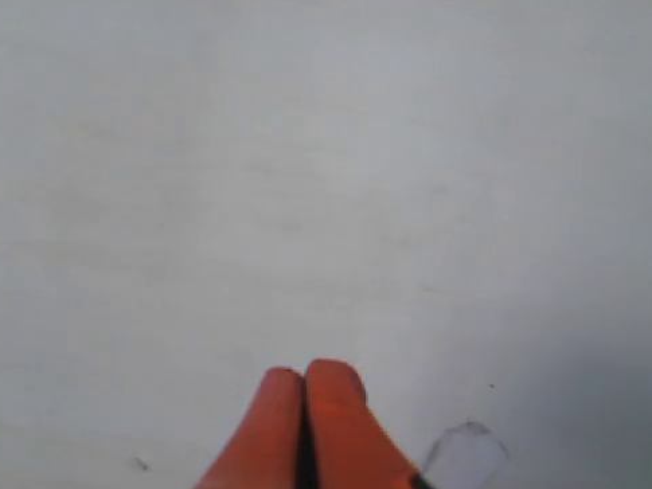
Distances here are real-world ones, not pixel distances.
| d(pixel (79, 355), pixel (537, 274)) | 137mm |
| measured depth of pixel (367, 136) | 191mm |
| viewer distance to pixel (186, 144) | 188mm |
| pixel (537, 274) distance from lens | 200mm |
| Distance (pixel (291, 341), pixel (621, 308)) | 99mm |
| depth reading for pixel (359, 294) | 197mm |
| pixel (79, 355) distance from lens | 194mm |
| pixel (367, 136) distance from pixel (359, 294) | 47mm |
